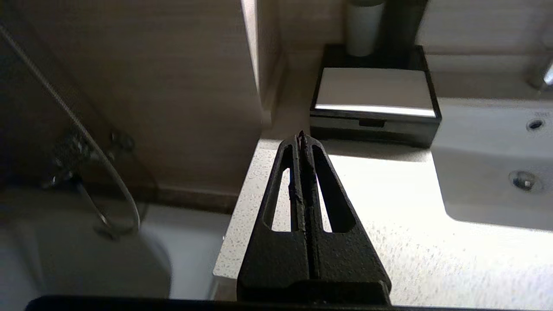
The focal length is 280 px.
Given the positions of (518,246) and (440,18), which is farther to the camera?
(440,18)

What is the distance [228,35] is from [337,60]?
0.884ft

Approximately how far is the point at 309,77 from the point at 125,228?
627 mm

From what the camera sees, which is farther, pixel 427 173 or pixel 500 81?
pixel 500 81

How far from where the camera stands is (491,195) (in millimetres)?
566

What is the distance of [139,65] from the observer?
0.51 metres

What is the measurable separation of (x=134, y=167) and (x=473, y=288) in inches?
30.86

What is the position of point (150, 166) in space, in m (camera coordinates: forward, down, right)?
(0.757, 0.022, -0.343)

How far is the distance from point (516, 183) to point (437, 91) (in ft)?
0.83

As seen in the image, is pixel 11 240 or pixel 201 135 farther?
pixel 11 240

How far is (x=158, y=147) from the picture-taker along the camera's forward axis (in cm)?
68.6

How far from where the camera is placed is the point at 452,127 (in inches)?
24.50

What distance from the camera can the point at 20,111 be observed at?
66.9cm

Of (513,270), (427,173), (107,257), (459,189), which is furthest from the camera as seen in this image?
(107,257)

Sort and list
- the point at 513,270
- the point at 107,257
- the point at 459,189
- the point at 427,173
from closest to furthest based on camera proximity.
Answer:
the point at 513,270 → the point at 427,173 → the point at 459,189 → the point at 107,257

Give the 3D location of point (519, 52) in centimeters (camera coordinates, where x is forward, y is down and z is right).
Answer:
(61.0, -23.3, 53.1)

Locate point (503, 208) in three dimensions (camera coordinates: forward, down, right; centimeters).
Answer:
(54.0, 9.8, 44.0)

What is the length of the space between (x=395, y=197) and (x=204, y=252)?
462mm

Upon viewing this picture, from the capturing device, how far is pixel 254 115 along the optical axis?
1.802 feet

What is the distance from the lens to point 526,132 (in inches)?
23.50

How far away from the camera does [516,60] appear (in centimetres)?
61.3

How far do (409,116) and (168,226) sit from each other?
631 millimetres

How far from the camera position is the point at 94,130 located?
68.0 centimetres
